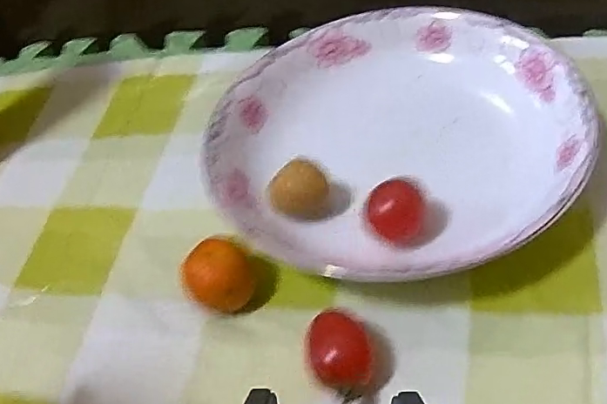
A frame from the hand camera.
- The plate at x=500, y=105 is where the orange at x=219, y=272 has to end up. Which way does it move, left or right?
1: right
2: left
- 1
- Given the tomato at x=340, y=346, is the orange at x=219, y=272 left or right of it in the image?
1: right
2: left
- 2
- Which side of the brown fruit at x=297, y=190 is the plate at x=500, y=105 on in the image, left or right?
1: right
2: left
- 1
- Is the width of the brown fruit at x=297, y=190 smaller than 4 centimetres?
1: Yes
2: No
- 1
